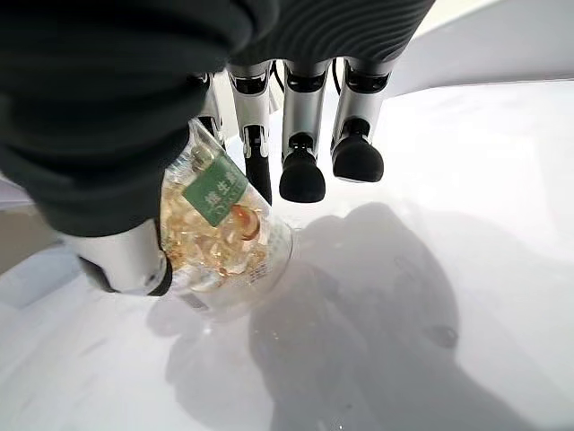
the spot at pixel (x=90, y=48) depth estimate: 0.032 meters.
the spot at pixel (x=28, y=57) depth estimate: 0.031 meters.
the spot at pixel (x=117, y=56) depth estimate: 0.034 meters.
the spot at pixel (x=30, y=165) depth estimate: 0.039 meters.
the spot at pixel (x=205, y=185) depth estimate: 0.081 meters.
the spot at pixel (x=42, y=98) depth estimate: 0.035 meters.
